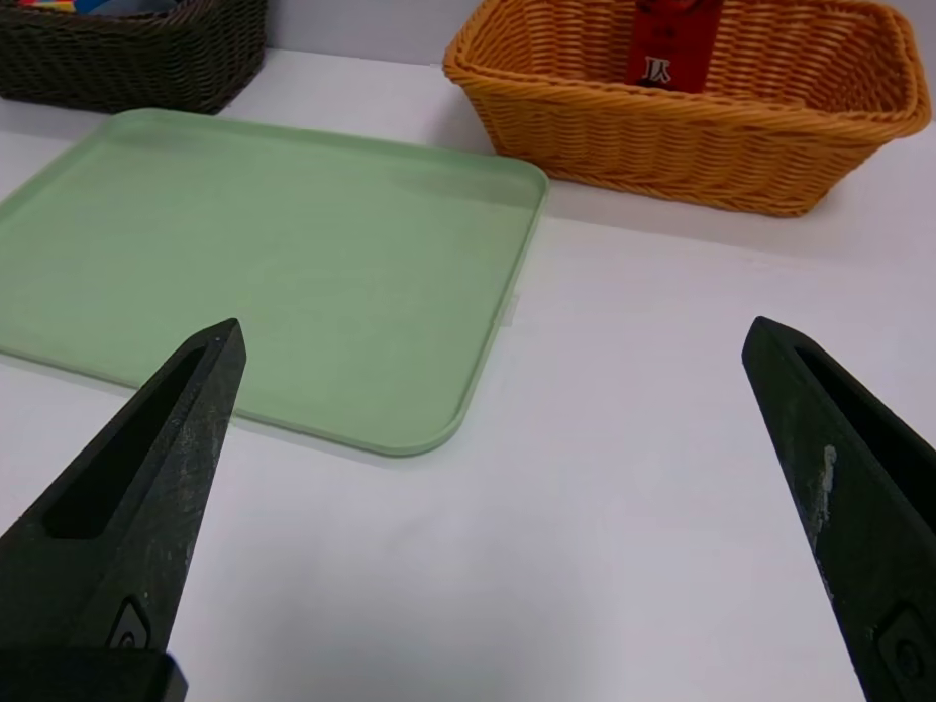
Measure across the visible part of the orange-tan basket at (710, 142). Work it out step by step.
Actual size ≈ 26.9 cm
Edges: (474, 108), (930, 108)
Size in pixels = 930 - 474 = 456 px
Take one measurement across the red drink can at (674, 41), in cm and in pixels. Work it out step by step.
Actual size ≈ 5.3 cm
Edges: (632, 36), (712, 47)
Size in pixels = sqrt((712 - 632)^2 + (47 - 36)^2) = 81 px
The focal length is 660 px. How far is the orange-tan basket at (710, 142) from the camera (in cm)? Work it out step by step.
Distance = focal length * actual size / size in pixels = 660 * 26.9 / 456 = 38.9 cm
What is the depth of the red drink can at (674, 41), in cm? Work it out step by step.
Distance = focal length * actual size / size in pixels = 660 * 5.3 / 81 = 43.2 cm
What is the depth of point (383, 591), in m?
0.284
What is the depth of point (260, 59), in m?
0.621
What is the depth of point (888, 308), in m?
0.380
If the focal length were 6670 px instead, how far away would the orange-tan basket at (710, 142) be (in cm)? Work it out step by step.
Distance = focal length * actual size / size in pixels = 6670 * 26.9 / 456 = 393.5 cm
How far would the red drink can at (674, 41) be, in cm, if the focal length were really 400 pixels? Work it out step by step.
Distance = focal length * actual size / size in pixels = 400 * 5.3 / 81 = 26.2 cm
